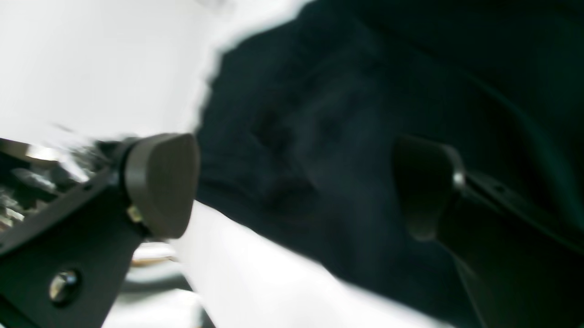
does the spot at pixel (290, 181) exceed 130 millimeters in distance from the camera yep
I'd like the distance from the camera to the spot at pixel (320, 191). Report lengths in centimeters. roughly 26.1 centimeters
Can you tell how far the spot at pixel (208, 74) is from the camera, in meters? roughly 0.631 meters
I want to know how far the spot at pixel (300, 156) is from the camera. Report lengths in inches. roughly 11.6 inches
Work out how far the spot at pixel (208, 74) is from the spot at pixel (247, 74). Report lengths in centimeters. roughly 23.0 centimeters
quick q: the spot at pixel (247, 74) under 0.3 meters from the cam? nope
